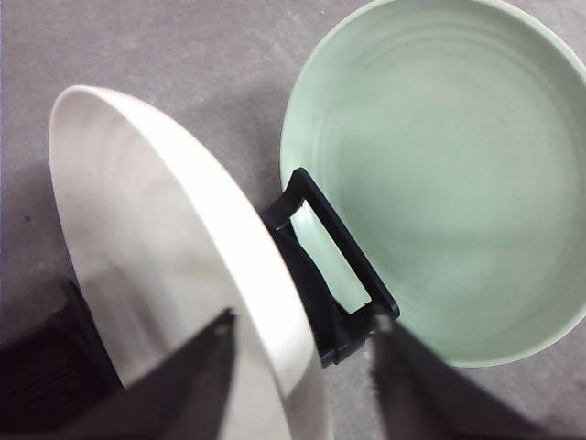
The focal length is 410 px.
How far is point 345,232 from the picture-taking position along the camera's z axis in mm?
246

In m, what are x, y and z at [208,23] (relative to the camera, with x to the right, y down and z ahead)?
(-0.089, -0.181, 0.386)

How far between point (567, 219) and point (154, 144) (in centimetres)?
17.5

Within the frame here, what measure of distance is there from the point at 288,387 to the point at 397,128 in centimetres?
18.7

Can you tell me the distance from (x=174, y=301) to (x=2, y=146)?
8.04 inches

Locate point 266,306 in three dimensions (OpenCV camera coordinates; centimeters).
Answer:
(-0.9, 2.1, 10.2)

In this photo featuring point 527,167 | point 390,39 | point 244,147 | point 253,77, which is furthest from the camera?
point 253,77

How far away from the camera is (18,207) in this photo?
292 mm

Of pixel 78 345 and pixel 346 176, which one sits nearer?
pixel 78 345

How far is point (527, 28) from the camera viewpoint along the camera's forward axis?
170 millimetres

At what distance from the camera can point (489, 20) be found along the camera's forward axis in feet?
0.601

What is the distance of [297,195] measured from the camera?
278 mm

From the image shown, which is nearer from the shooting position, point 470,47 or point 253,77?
point 470,47

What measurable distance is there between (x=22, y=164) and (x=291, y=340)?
29.2cm

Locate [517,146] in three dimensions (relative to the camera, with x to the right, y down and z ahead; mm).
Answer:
(103, -35, 202)

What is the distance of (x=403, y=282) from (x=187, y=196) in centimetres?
20.0

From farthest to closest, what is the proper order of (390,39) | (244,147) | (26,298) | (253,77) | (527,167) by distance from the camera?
(253,77) > (244,147) > (26,298) > (390,39) > (527,167)

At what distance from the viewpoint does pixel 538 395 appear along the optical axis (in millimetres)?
309

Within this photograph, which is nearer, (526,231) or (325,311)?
(526,231)

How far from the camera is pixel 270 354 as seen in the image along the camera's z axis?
99mm

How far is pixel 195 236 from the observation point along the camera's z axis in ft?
0.565

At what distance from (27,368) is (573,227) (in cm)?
30.2

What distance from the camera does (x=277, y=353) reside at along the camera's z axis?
0.329ft
